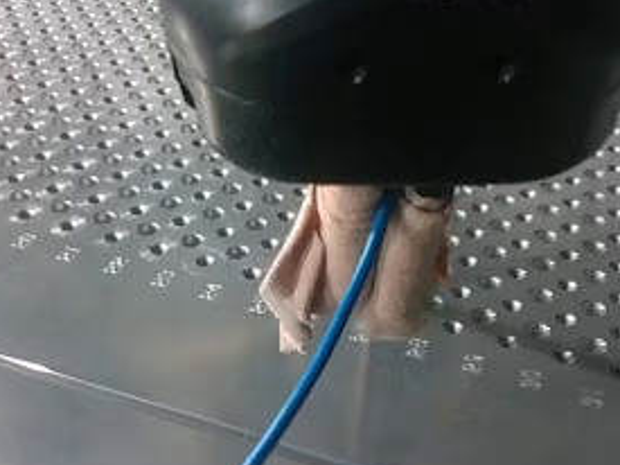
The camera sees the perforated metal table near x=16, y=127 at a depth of 34.4 cm.
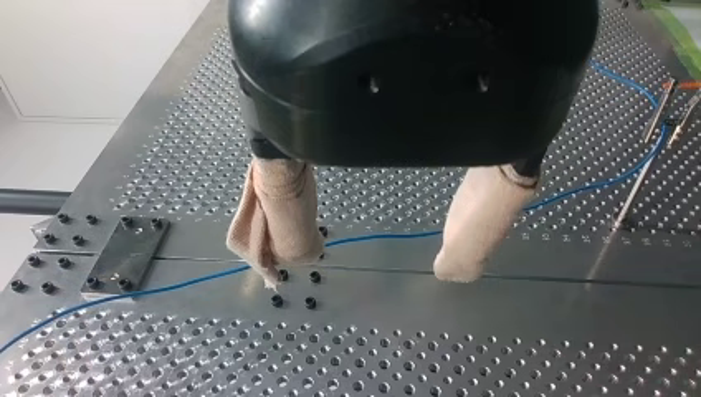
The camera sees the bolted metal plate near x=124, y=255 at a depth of 48.8 cm.
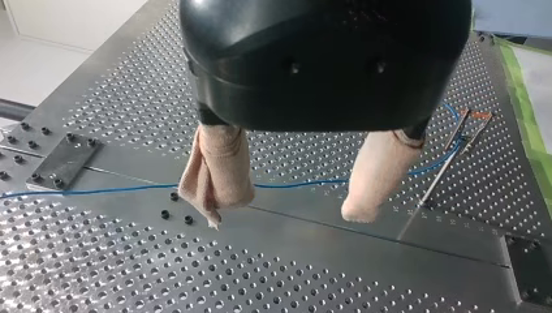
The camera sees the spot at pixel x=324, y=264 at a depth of 47.8 cm.
